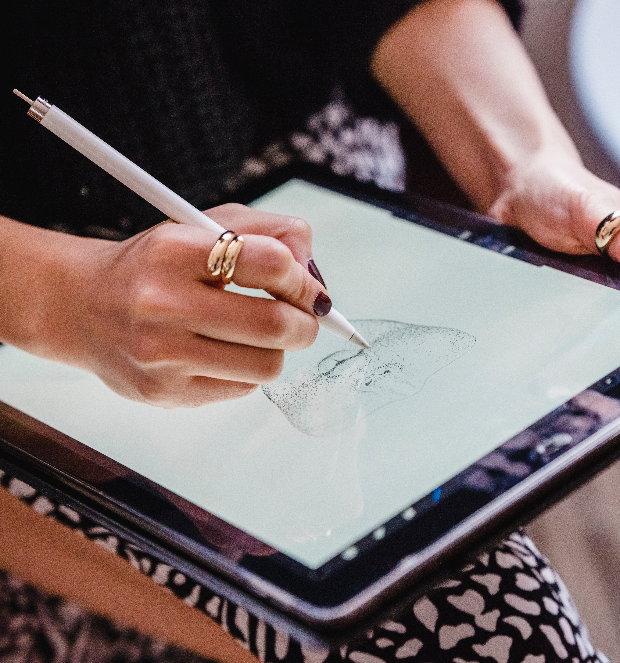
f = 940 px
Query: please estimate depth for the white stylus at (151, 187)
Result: approx. 14.1 inches
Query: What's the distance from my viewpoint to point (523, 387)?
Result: approx. 14.2 inches
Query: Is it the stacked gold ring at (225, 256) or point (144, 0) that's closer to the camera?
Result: the stacked gold ring at (225, 256)
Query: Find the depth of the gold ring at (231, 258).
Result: approx. 13.0 inches
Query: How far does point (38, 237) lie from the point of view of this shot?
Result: approx. 15.6 inches
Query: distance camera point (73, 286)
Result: approx. 14.7 inches
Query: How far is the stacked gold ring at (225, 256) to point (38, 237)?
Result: approx. 4.3 inches
